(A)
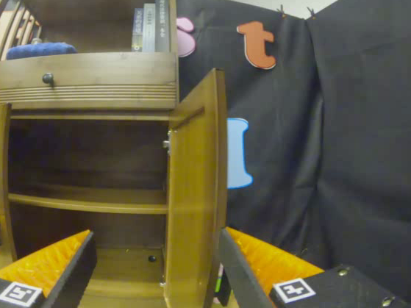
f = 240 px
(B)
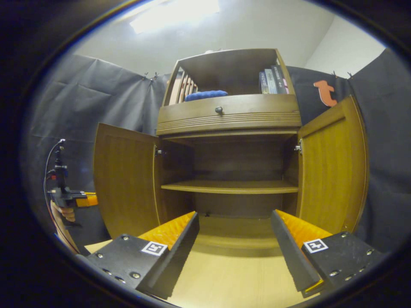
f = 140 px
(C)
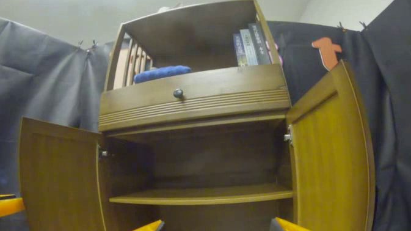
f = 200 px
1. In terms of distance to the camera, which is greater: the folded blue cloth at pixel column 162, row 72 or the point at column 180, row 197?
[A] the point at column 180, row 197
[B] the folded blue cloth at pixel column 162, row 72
[B] the folded blue cloth at pixel column 162, row 72
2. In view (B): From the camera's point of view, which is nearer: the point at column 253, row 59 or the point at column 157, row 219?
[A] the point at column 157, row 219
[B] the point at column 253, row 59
[A] the point at column 157, row 219
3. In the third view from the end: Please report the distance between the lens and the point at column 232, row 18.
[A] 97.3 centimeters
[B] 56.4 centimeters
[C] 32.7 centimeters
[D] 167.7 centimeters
[A] 97.3 centimeters
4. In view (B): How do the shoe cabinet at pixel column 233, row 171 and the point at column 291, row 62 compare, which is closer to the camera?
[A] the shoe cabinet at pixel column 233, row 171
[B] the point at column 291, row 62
[A] the shoe cabinet at pixel column 233, row 171
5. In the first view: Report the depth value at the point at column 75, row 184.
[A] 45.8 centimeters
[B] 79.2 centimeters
[B] 79.2 centimeters
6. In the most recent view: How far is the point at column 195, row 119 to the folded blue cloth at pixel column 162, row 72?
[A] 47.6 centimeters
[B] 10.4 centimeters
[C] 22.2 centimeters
[C] 22.2 centimeters
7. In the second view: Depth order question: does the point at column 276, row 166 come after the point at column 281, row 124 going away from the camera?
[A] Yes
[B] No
[A] Yes
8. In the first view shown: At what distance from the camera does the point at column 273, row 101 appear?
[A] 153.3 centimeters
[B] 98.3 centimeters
[B] 98.3 centimeters
